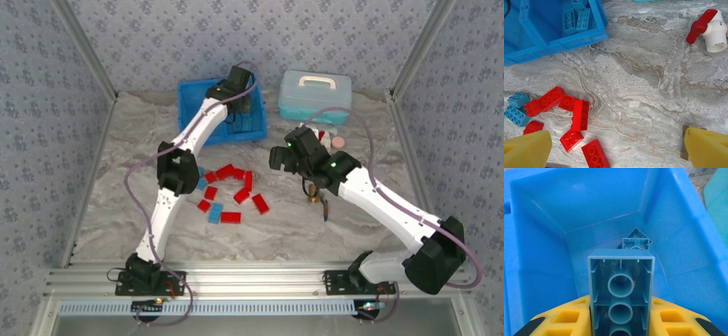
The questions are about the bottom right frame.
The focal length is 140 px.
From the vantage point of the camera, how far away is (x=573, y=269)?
202 millimetres

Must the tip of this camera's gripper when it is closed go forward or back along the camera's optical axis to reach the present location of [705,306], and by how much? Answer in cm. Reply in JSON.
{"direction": "forward", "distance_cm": 2.7}

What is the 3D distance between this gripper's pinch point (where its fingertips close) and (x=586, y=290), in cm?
11.2

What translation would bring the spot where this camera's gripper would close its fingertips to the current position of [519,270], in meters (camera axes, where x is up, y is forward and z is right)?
(0.022, 0.004, -0.071)

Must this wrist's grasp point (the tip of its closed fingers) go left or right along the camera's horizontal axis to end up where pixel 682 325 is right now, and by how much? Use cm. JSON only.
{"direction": "right", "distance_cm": 2.5}

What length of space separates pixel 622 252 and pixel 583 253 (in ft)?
0.47

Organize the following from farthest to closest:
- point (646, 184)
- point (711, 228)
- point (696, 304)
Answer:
point (646, 184) > point (696, 304) > point (711, 228)

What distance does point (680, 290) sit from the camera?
0.16m

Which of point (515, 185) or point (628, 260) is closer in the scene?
point (628, 260)

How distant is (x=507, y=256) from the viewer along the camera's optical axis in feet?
0.32

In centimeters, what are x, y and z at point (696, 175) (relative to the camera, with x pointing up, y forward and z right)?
(14.5, 25.7, 14.8)

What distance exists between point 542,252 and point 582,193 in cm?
7.4

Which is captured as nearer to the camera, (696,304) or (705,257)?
(705,257)

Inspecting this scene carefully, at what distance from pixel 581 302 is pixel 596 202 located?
4.99 inches

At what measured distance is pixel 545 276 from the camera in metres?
0.13

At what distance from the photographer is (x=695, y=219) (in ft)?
0.34

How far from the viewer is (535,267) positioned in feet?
0.38

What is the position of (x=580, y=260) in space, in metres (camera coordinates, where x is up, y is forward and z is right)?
(-0.013, 0.205, -0.056)

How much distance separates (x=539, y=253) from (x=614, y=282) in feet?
0.29

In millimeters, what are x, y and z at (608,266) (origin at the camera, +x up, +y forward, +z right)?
(-9, 81, -6)

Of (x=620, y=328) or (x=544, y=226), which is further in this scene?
(x=544, y=226)

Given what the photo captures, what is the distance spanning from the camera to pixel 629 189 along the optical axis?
16.2cm

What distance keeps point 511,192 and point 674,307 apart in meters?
0.15

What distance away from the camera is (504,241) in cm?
10.1

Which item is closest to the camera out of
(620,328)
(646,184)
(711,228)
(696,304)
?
(620,328)

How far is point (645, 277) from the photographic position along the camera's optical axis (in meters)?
0.07

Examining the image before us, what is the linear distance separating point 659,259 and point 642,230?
5.1cm
